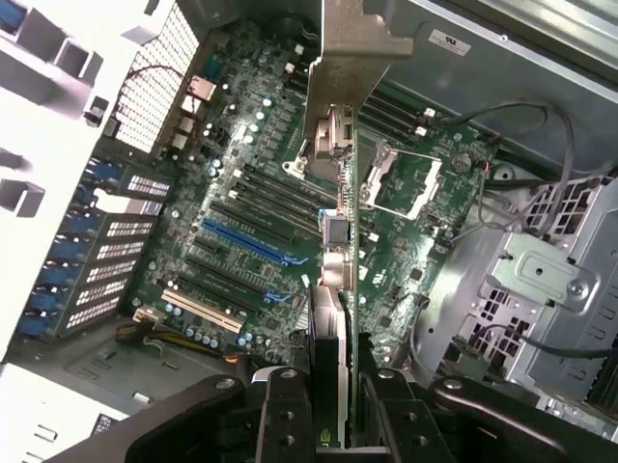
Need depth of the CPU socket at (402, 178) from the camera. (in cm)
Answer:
The camera is 39.3 cm from the CPU socket at (402, 178).
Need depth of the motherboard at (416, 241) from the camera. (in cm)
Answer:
The camera is 39.4 cm from the motherboard at (416, 241).
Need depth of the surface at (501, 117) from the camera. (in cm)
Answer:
The camera is 35.0 cm from the surface at (501, 117).
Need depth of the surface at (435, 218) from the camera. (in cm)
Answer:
The camera is 38.1 cm from the surface at (435, 218).
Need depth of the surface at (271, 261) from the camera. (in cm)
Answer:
The camera is 39.2 cm from the surface at (271, 261).
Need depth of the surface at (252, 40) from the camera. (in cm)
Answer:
The camera is 38.5 cm from the surface at (252, 40).
